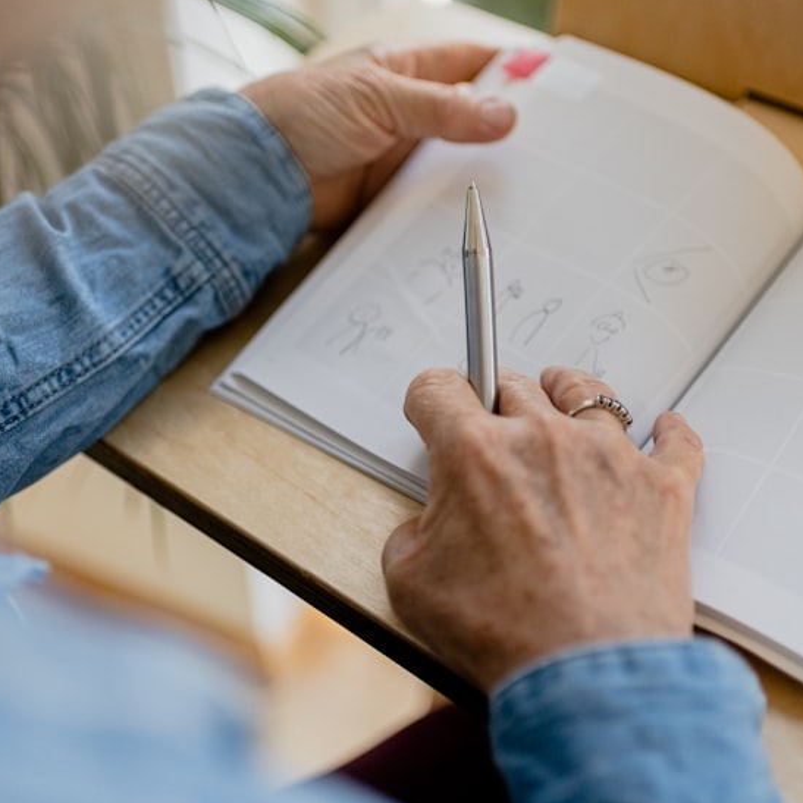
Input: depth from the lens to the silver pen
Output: 44.6 centimetres
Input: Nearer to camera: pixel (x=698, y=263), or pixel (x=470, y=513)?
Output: pixel (x=470, y=513)
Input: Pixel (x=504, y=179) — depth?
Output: 54.5 centimetres
